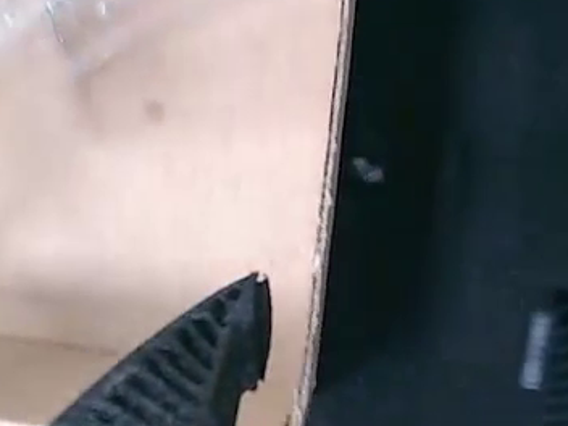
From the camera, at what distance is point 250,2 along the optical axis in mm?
191

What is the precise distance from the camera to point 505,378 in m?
0.19

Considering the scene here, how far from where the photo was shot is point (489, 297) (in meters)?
0.19

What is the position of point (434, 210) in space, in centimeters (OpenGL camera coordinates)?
(3.9, 0.1, -18.8)

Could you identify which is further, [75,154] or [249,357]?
[75,154]

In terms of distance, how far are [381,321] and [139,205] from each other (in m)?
0.07

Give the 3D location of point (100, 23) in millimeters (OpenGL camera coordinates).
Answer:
(-49, 51, -198)

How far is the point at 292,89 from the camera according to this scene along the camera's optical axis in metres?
0.19

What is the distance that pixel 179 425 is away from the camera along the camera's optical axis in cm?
9.9

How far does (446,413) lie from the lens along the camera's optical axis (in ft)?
0.63

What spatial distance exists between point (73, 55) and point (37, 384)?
86mm

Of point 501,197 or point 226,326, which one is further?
point 501,197

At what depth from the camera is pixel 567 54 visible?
18.0 cm

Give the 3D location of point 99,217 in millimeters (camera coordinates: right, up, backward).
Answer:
(-51, -1, -206)

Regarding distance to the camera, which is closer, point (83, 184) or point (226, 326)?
point (226, 326)

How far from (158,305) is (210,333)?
9.1 centimetres

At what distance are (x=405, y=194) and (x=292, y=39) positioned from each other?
0.05 m

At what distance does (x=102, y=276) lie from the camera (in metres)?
0.21

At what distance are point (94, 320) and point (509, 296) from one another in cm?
11.3

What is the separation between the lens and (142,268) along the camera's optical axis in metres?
0.20
